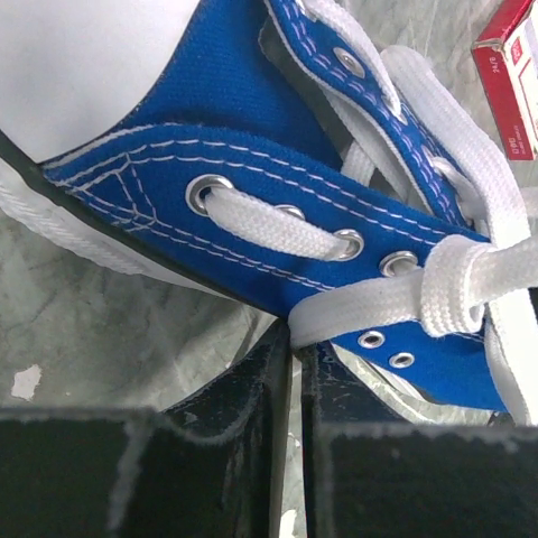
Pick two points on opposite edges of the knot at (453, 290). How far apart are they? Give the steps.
True size ≈ 2.2 cm
Endpoints: (447, 333), (462, 235)
Size in pixels = √((462 − 447)² + (333 − 235)²) = 99 px
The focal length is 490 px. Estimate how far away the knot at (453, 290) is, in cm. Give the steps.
Distance = focal length × true size ÷ size in pixels = 490 × 2.2 ÷ 99 = 10.9 cm
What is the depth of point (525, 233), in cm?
11.6
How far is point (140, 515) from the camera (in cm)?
3.4
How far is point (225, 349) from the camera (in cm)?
15.9
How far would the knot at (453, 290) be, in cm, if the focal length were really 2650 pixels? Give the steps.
Distance = focal length × true size ÷ size in pixels = 2650 × 2.2 ÷ 99 = 58.9 cm
